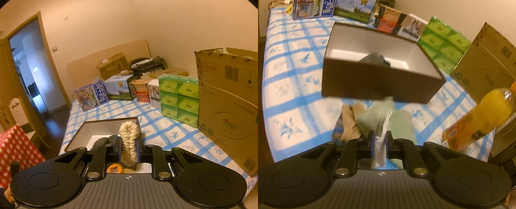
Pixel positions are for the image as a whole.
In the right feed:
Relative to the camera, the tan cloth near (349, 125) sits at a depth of 254 millimeters.
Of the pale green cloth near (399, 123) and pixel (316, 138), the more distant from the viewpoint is the pale green cloth near (399, 123).
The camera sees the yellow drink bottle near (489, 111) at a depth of 244 millimeters.
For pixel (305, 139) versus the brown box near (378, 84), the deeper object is the brown box near (378, 84).
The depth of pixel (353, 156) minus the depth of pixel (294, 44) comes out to -319 millimeters.
